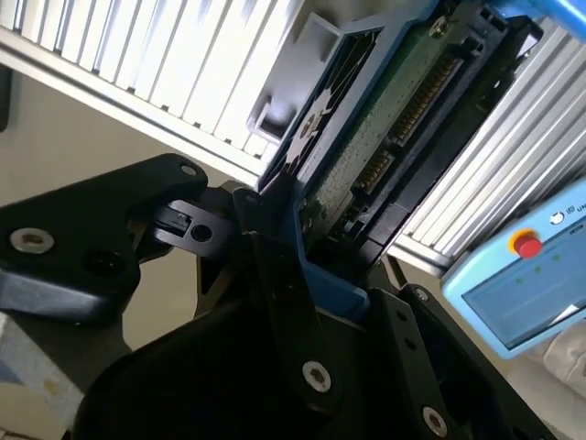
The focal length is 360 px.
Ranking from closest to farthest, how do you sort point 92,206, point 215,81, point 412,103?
point 92,206
point 412,103
point 215,81

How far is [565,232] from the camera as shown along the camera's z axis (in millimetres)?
471

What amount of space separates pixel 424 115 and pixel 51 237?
97 mm

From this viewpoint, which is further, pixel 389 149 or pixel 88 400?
pixel 389 149

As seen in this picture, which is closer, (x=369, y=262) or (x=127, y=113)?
(x=369, y=262)

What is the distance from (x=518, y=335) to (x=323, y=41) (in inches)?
20.42

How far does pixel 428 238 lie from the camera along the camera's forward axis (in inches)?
20.17

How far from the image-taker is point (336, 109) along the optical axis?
0.459 ft

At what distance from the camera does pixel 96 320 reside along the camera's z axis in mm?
67

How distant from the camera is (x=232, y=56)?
395mm

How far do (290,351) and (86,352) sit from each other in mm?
37

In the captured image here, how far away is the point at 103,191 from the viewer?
0.088 m

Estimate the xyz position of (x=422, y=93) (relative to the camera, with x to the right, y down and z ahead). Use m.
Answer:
(0.037, -0.035, 0.102)

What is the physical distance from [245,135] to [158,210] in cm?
35.0

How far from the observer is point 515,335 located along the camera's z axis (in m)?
0.556

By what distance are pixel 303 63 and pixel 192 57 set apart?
0.400ft

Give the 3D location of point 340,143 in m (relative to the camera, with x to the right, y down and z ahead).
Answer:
(0.017, -0.026, 0.125)

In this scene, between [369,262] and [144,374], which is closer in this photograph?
[144,374]

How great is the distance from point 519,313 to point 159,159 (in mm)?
593

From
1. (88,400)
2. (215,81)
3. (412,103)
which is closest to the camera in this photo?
(88,400)

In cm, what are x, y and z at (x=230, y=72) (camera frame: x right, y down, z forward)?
(-6.8, -16.2, 40.4)

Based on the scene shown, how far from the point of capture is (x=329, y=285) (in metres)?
0.107

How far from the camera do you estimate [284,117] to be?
0.420 m
